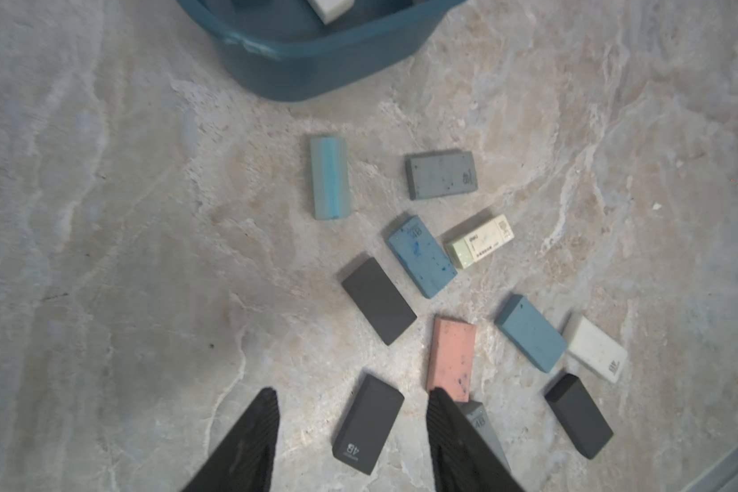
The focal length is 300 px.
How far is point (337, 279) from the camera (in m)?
0.185
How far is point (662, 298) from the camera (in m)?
0.230
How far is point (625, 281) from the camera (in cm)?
22.4
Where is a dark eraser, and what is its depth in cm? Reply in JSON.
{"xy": [362, 437], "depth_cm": 17.2}
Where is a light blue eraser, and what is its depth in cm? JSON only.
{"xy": [415, 248], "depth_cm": 18.6}
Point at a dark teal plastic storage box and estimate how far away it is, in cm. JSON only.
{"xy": [287, 56], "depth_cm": 12.1}
